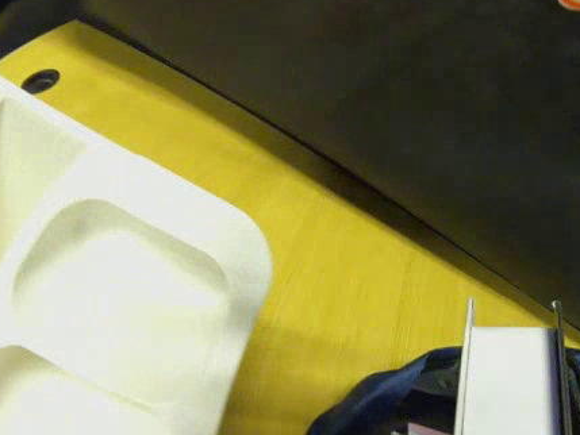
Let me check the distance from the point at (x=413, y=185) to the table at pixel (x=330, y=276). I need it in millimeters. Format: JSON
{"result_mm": 139}
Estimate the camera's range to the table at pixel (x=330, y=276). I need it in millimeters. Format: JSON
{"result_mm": 447}
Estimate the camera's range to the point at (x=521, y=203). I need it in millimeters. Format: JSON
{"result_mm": 407}
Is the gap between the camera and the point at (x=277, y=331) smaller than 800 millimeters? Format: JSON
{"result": true}
